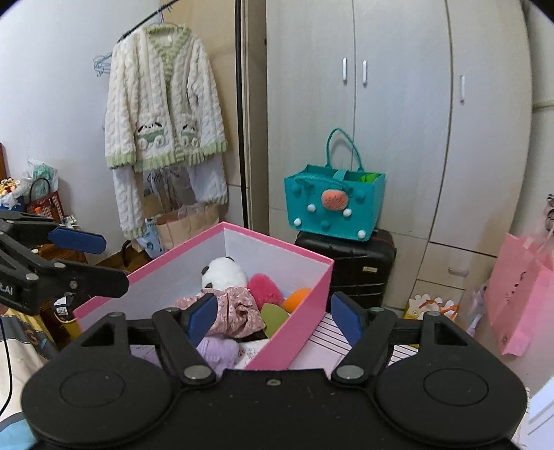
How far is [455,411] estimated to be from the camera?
0.113ft

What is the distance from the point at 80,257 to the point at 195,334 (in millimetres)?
1288

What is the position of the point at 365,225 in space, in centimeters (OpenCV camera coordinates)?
(29.9, -4.4, 79.9)

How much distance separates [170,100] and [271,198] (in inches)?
24.86

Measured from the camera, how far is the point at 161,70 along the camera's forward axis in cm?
82.0

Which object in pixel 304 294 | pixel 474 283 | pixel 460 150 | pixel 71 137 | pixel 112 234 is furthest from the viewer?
pixel 112 234

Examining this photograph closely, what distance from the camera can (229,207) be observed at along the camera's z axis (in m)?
1.428

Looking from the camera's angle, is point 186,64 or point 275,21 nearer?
point 275,21

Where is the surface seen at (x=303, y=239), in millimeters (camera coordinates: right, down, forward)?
(108, -1, 905)

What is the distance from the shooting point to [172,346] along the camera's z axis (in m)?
0.066

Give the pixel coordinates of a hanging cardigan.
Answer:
[163,104]

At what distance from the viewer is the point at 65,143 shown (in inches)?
40.10

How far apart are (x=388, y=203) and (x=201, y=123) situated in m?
0.889

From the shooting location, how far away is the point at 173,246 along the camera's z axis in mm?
1187

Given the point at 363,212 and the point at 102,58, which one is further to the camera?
the point at 102,58

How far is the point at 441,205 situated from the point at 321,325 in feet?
2.461

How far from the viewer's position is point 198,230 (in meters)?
1.237

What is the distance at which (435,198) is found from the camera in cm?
81.5
